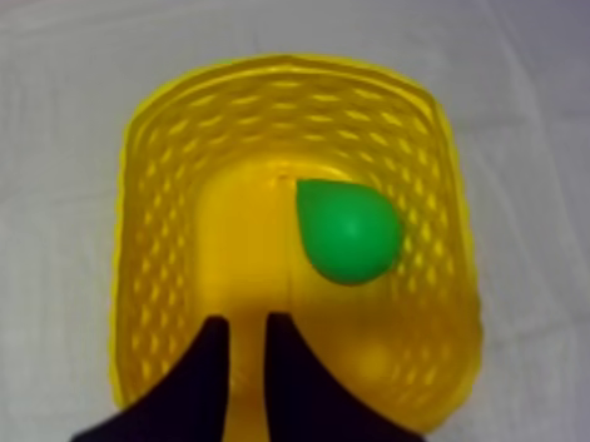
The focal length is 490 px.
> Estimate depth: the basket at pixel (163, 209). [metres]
0.279 metres from the camera.
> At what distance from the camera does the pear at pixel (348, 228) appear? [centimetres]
About 29.1 centimetres from the camera.
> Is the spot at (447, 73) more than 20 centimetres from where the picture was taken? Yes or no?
yes
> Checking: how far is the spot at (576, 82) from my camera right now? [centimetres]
38.8 centimetres, roughly.
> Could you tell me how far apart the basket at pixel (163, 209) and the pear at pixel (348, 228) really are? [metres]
Somewhere around 0.111 metres.
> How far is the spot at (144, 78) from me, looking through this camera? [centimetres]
I'd say 36.9 centimetres.
